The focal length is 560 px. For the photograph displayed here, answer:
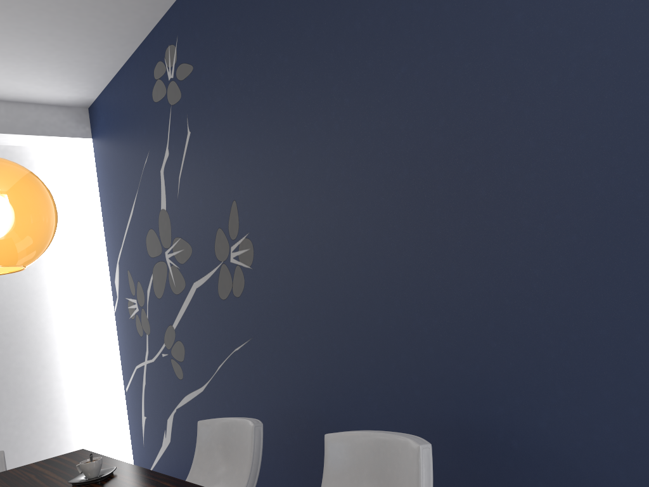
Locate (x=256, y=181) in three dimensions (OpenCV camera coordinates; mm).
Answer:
(-390, -358, 3221)

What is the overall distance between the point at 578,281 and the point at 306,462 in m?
1.84

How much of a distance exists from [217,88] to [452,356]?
2.23 meters

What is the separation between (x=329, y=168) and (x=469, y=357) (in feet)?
3.66

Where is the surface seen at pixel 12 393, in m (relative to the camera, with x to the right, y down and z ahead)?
(-2.67, 1.28, 4.80)

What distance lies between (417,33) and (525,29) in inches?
19.1

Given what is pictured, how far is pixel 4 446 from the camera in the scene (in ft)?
15.4

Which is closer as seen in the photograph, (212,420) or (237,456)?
(237,456)

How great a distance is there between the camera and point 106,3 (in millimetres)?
3742

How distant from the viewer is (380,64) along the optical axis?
2422 millimetres

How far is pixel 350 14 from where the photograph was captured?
255 cm

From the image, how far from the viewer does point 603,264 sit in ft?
5.74

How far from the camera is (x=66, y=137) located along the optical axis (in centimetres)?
519

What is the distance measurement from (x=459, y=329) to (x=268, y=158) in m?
1.48

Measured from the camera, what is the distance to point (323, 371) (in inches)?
112

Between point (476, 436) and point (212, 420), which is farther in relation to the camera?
point (212, 420)

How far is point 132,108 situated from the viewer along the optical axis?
4.53 metres

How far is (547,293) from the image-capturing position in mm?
1900

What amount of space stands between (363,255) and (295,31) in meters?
1.22

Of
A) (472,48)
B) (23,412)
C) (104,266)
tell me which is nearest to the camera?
(472,48)

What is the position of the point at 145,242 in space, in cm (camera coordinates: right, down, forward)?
(-144, -1, 451)

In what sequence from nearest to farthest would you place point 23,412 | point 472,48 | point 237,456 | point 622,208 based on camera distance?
point 622,208 → point 472,48 → point 237,456 → point 23,412

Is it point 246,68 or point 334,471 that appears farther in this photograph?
point 246,68
